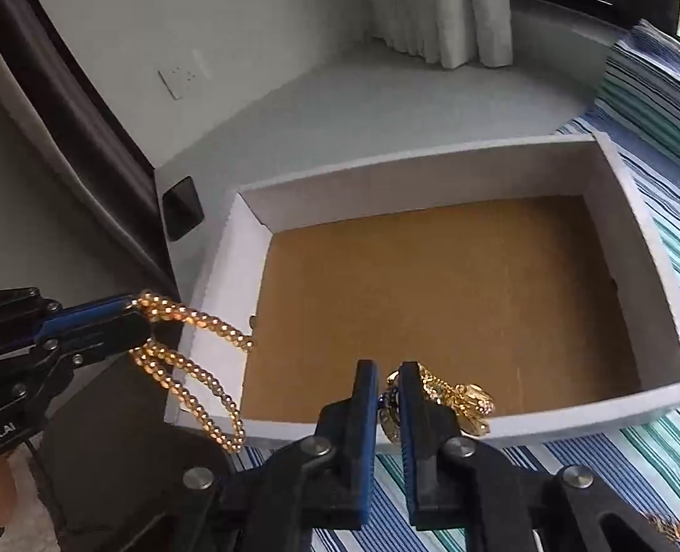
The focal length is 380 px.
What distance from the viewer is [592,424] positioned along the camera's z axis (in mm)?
214

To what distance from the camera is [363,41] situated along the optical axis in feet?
2.749

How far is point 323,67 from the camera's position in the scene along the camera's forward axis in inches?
32.37

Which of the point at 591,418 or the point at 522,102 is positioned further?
the point at 522,102

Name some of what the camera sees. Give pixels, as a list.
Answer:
- bead necklace [187,368]

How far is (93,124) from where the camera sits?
0.607 meters

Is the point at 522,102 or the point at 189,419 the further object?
the point at 522,102

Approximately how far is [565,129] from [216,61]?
28.27 inches

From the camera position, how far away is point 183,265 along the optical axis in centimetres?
59.2

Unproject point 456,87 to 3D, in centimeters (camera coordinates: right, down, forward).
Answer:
(20.8, -35.3, 62.2)

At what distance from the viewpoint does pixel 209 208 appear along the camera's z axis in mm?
650

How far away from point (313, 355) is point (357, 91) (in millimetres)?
544

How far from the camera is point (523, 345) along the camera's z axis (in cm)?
35.1

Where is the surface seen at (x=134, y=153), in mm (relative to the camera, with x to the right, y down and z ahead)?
(-475, -272, 744)

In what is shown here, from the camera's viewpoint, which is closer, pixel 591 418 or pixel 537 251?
pixel 591 418

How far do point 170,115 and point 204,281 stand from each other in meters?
0.561

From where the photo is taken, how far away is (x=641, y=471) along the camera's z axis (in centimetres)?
24.0

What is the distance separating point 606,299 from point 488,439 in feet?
0.753
